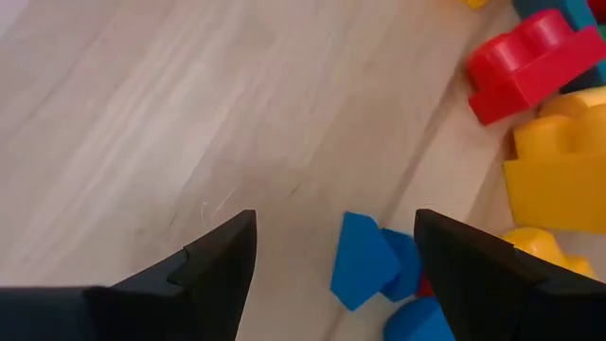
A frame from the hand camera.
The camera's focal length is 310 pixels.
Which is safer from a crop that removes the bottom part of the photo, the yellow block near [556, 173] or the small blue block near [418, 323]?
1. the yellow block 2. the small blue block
1
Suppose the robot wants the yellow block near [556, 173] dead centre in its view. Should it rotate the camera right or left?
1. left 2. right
2
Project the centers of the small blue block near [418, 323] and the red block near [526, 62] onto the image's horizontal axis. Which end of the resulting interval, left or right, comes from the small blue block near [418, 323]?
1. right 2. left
2
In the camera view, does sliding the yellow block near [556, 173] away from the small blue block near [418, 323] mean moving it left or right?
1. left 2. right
2
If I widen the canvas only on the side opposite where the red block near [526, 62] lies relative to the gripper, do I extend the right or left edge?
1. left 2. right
1
